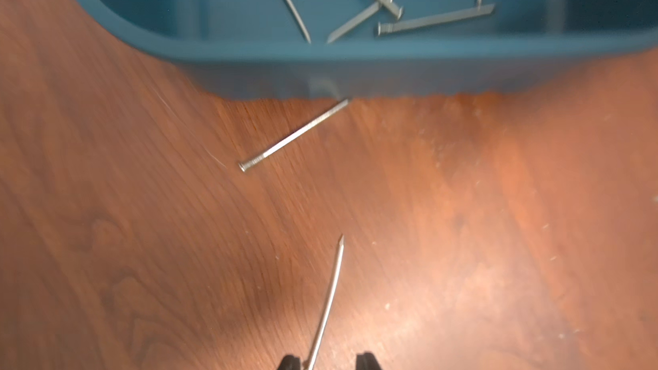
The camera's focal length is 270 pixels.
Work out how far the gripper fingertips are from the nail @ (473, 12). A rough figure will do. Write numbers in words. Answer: One hundred eighty-five millimetres.
